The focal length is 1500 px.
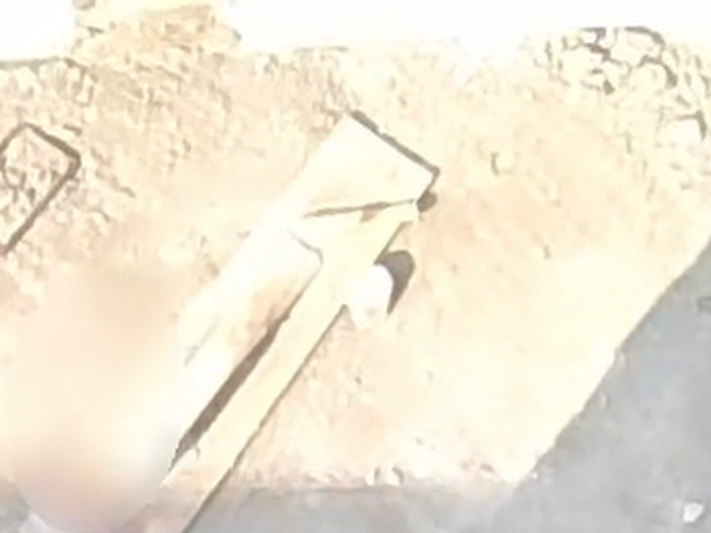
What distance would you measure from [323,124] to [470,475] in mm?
365

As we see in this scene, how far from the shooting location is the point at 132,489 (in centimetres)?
134.8

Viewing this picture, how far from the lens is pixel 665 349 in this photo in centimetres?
141.6

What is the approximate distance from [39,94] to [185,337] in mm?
281

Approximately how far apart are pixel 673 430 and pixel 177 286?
1.573 feet

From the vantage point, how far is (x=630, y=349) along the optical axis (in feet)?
4.645

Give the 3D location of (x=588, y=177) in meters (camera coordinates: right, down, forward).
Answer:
(0.222, -0.085, 1.448)

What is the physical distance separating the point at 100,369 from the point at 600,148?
1.708 ft

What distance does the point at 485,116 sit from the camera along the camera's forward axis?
1.458 metres

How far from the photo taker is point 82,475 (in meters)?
1.352

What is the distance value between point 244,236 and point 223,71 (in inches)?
6.54

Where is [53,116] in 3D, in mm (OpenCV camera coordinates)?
(-291, -145, 1445)

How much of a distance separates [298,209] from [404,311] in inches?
5.46

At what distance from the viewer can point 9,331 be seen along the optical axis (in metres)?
1.389

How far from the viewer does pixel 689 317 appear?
1421mm

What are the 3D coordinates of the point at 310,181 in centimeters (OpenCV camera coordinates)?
(-4.3, -8.1, 143.1)

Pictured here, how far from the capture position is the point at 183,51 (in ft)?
4.714

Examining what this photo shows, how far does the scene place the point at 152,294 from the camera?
1.400 m
